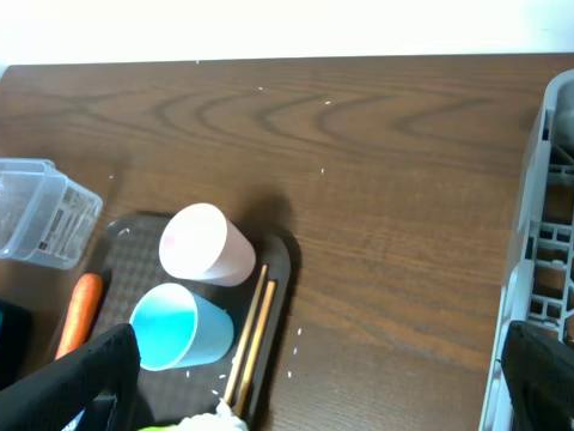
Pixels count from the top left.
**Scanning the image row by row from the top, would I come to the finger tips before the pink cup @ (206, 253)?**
No.

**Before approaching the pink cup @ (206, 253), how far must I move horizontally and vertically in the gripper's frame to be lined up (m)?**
The sideways and vertical offset from the gripper's axis to the pink cup @ (206, 253) is 0.118 m to the left and 0.123 m down.

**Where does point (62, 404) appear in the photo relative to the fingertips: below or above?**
In the photo, point (62, 404) is below the fingertips.

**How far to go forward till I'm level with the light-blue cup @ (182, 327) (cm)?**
About 24.4 cm.

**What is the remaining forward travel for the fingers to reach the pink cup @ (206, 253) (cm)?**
25.9 cm more.

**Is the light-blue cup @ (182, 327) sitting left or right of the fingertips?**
left

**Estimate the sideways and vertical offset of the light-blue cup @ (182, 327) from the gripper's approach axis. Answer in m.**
You'd move 0.149 m to the left and 0.203 m down.

